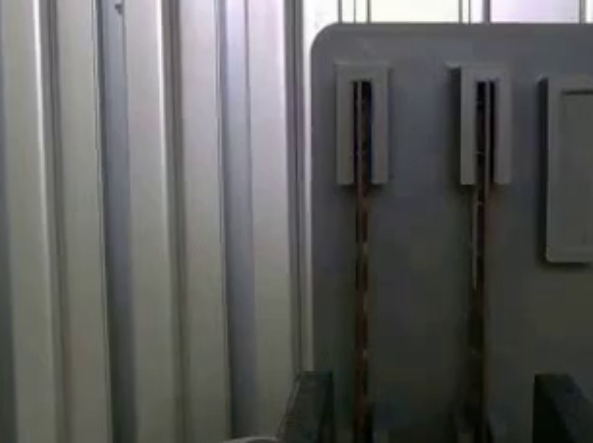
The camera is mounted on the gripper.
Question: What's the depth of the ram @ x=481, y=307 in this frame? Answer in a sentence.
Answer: In camera coordinates, the ram @ x=481, y=307 has a depth of 241 millimetres.

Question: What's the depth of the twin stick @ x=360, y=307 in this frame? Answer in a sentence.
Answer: In camera coordinates, the twin stick @ x=360, y=307 has a depth of 244 millimetres.

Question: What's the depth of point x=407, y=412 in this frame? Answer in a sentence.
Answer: In camera coordinates, point x=407, y=412 has a depth of 252 millimetres.

